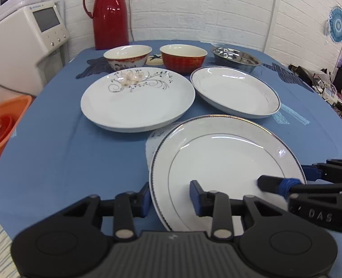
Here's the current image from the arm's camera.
1. Taking depth into account, what's the distance between point x=206, y=34 and point x=270, y=72 in centimeters? Digits only.
35.0
2. How much further away from here is the flower-patterned plate at x=136, y=103 than the blue tablecloth at x=56, y=152 in centimeters? Digits only.
7.5
3. is the deep dark-rimmed plate at x=234, y=91 closer than 20 centimeters to the camera
(Y/N)
N
4. Need to know if the red thermos at x=109, y=19 is further from the camera than the red bowl at x=182, y=58. (Y/N)
Y
5. How far from the flower-patterned plate at x=136, y=103 is the red bowl at x=182, y=58 in centimeters? Digits only.
13.7
6. Work out how far point x=38, y=132 is from the camera's viewpoint. [centimeters] Digits only.
22.2
